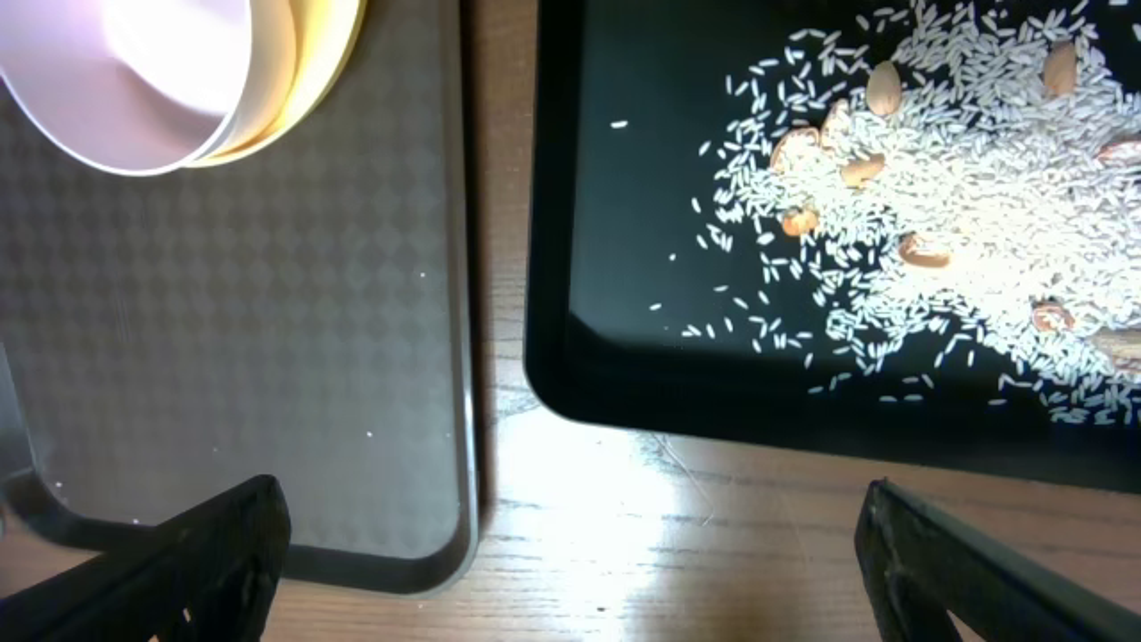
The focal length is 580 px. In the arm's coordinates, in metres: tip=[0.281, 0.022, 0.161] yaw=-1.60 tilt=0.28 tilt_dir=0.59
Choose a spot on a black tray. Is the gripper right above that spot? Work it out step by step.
Black tray: at (607, 268)
Where the gripper would land: (630, 320)
Error right in the picture ≈ -0.011 m
Error up in the picture ≈ 0.023 m
Picture right, in the arm's axes = (cos(yaw), sin(yaw)) = (cos(-1.60), sin(-1.60)) = (-0.029, -1.000)
Picture up, in the arm's axes = (-sin(yaw), cos(yaw)) = (1.000, -0.029)
Move = error right × picture right + error up × picture up = -0.011 × (-0.029, -1.000) + 0.023 × (1.000, -0.029) = (0.023, 0.010) m
Target = tip + move = (0.281, 0.022) + (0.023, 0.010) = (0.304, 0.032) m
Length of the move = √(0.023² + 0.010²) = 0.025 m
Lined up (within 0.02 m)? 0.025 ≥ 0.02, so no
